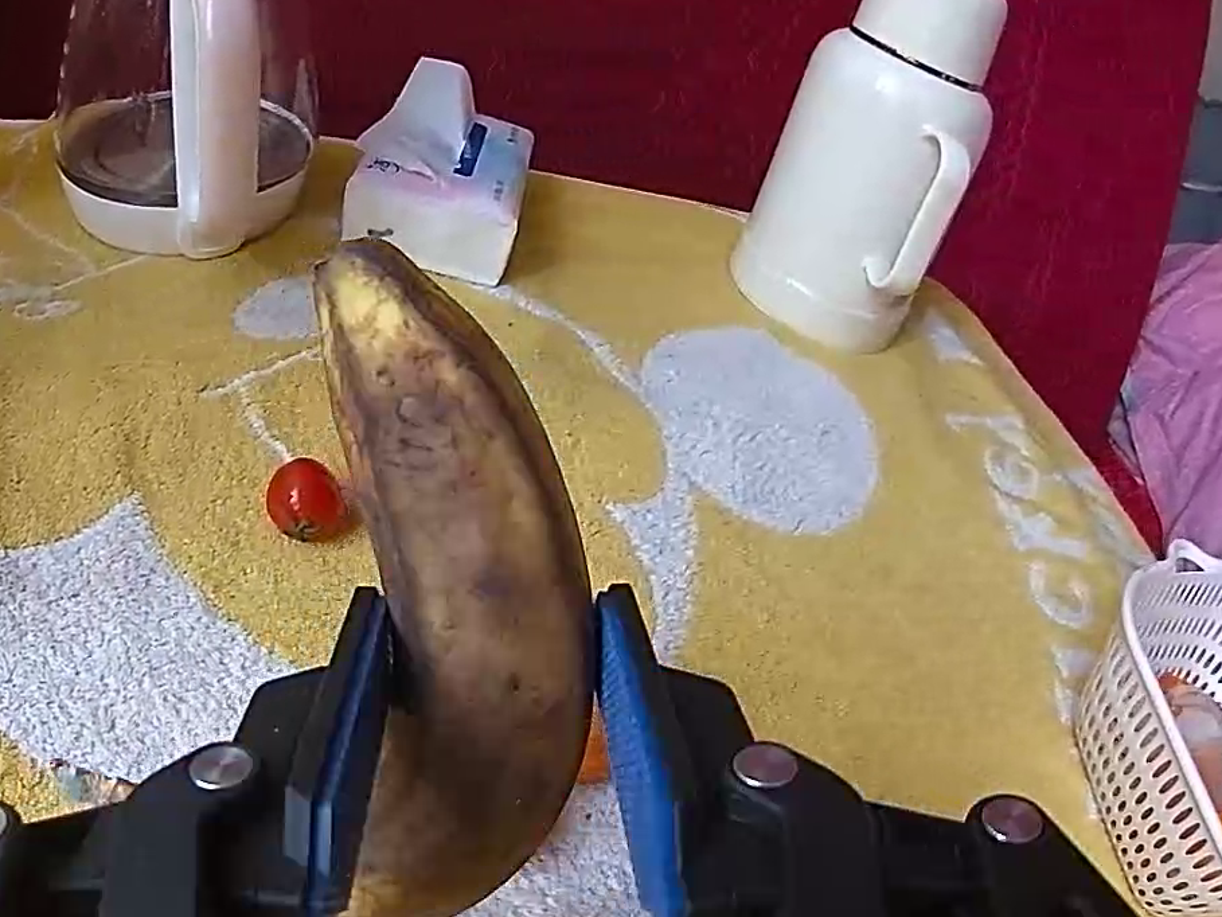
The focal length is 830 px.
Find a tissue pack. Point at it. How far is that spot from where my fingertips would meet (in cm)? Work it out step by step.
Where the fingertips would meet: at (490, 613), depth ≈ 13.1 cm
Tissue pack: at (441, 176), depth ≈ 43.4 cm
Forward = object depth - fingertip depth = 43.4 - 13.1 = 30.3 cm
Right of the fingertips ≈ -2.7 cm
Down from the fingertips ≈ -15.4 cm
Distance = sqrt(forward^2 + right^2 + down^2) = sqrt(30.3^2 + (-2.7)^2 + (-15.4)^2) = 34.1 cm
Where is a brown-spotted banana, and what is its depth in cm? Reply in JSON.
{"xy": [459, 588], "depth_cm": 11.3}
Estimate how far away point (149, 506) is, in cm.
28.8
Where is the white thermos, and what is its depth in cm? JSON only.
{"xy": [883, 155], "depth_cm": 41.7}
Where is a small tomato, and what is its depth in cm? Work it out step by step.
Location: (301, 498)
Edge pixels: (286, 463), (325, 542)
Span in the image = sqrt((325 - 286)^2 + (542 - 463)^2) = 88 px
Physical span ≈ 3.1 cm
Depth = focal length * physical span / span in the image = 830 * 3.1 / 88 = 29.2 cm
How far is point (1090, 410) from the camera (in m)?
1.117
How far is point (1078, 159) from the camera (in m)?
0.954
